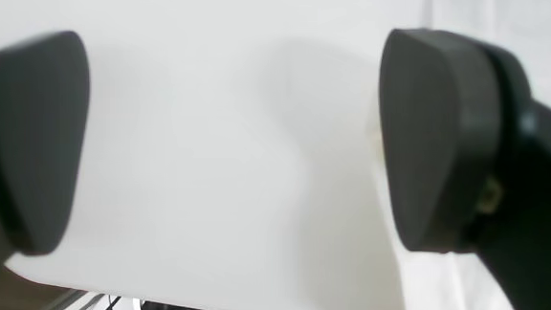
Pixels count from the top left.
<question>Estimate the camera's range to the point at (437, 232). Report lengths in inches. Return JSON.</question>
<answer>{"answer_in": 3.4}</answer>
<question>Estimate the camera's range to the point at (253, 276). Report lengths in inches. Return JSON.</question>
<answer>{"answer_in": 9.9}</answer>
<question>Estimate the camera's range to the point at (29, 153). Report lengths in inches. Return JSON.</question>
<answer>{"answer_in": 3.4}</answer>
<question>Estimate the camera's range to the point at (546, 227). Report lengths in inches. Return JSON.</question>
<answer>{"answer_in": 3.0}</answer>
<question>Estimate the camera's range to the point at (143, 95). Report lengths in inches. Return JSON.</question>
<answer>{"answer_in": 9.8}</answer>
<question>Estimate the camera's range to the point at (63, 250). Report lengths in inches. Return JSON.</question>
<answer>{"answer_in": 11.0}</answer>
